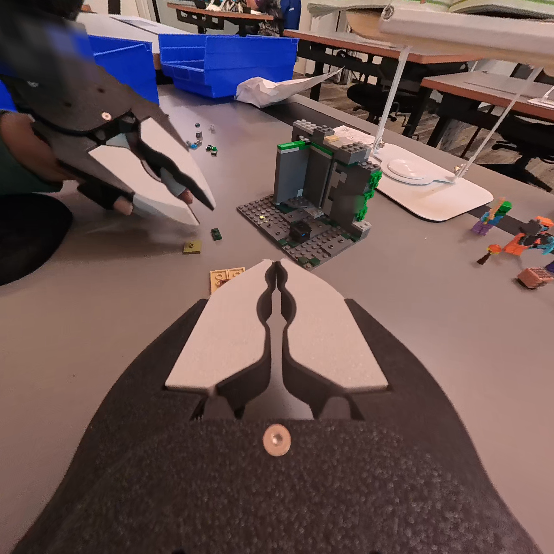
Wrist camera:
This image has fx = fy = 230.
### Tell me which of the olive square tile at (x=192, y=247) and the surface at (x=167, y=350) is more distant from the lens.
My answer is the olive square tile at (x=192, y=247).

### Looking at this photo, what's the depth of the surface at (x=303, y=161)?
The camera is 0.266 meters from the surface at (x=303, y=161).

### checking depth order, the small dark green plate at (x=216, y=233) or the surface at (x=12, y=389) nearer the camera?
The surface at (x=12, y=389) is closer to the camera.

